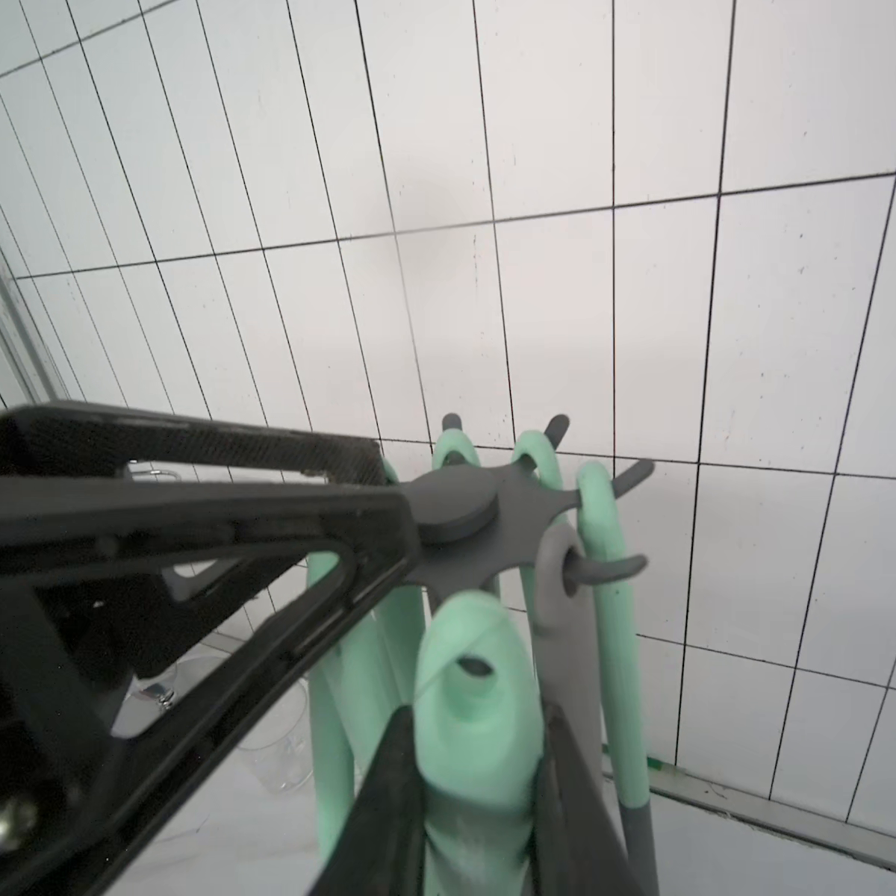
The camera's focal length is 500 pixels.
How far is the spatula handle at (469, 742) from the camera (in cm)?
7.8
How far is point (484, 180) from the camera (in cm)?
32.5
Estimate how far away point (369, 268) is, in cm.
38.7
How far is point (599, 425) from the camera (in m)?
0.368
